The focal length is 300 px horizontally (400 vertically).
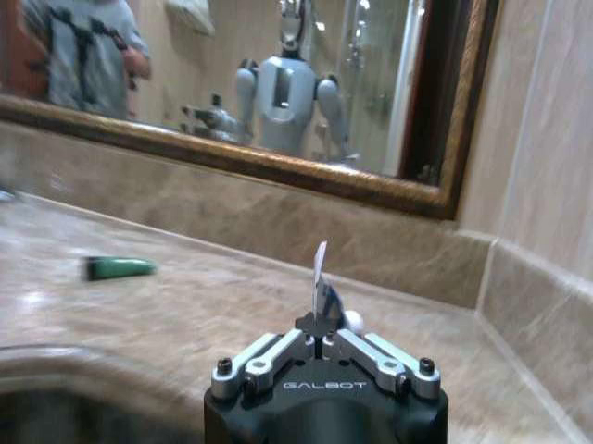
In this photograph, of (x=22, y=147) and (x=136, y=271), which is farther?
(x=22, y=147)

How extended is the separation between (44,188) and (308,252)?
0.637 meters

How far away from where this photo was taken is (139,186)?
678 millimetres

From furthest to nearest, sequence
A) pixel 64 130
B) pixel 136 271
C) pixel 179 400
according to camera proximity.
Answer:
pixel 64 130
pixel 136 271
pixel 179 400

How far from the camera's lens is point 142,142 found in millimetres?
652

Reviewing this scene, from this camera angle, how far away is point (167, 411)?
0.314 metres

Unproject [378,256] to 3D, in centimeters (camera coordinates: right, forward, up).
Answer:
(16.2, 60.6, -4.5)

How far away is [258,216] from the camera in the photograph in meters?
0.644

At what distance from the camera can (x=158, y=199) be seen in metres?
0.674

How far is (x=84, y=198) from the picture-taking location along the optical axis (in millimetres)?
700

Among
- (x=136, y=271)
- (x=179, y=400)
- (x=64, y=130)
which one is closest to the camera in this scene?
(x=179, y=400)

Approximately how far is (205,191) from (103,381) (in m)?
0.383

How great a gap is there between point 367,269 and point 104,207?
0.604m

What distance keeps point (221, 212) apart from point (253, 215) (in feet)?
0.233

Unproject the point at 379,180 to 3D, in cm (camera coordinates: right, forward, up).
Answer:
(15.5, 57.3, 6.6)

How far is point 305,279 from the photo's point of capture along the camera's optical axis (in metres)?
0.589

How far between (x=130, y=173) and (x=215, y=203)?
0.679 feet

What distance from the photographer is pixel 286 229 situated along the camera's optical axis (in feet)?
2.084

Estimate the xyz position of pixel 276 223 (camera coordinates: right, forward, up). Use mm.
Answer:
(-45, 638, 6)

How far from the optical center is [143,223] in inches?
27.11

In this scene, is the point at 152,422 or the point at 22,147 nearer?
the point at 152,422

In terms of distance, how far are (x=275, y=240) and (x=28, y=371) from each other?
410mm
